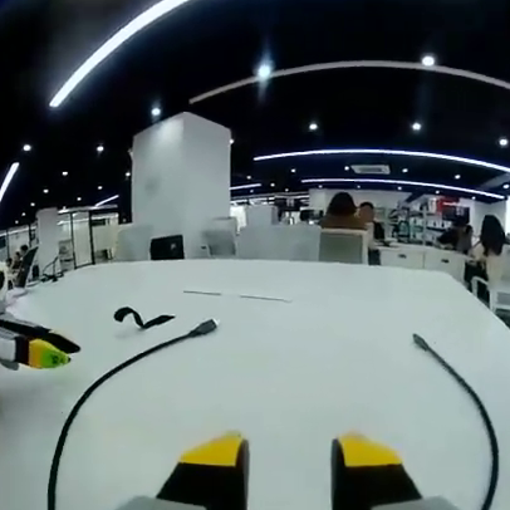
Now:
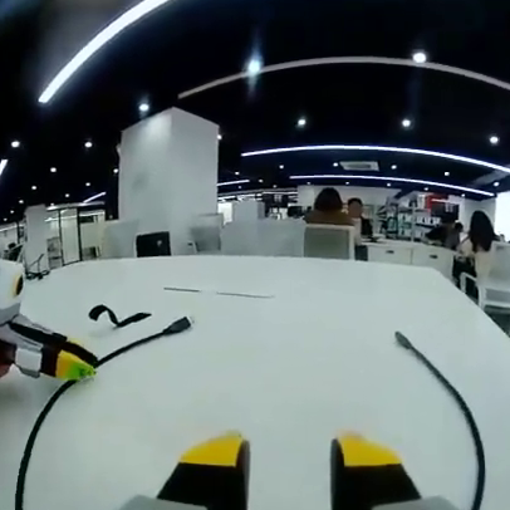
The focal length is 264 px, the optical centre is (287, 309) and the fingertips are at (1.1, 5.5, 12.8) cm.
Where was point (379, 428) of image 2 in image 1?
[386, 430]
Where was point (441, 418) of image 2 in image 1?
[455, 419]
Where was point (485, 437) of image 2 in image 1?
[498, 436]
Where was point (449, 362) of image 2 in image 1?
[465, 364]
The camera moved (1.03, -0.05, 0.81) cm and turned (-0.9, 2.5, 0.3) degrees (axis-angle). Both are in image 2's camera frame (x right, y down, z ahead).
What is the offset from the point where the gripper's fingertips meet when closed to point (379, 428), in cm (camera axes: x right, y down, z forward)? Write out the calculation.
In image 1: (386, 430)
Lens distortion: too large to triangulate
Depth ≈ 18.2 cm
Right of the camera ≈ 7.2 cm
Down from the camera ≈ 9.3 cm
Offset = (right, down, depth) − fingertips = (7.2, 9.3, 18.2) − (1.1, 5.5, 12.8) = (6.1, 3.8, 5.4) cm
If I closed now, would that point be between the fingertips? no
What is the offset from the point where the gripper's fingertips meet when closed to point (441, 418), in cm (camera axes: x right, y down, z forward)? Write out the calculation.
In image 1: (455, 419)
Lens distortion: too large to triangulate
Depth ≈ 18.4 cm
Right of the camera ≈ 13.2 cm
Down from the camera ≈ 9.3 cm
Offset = (right, down, depth) − fingertips = (13.2, 9.3, 18.4) − (1.1, 5.5, 12.8) = (12.1, 3.8, 5.6) cm
If I closed now, would that point be between the fingertips? no
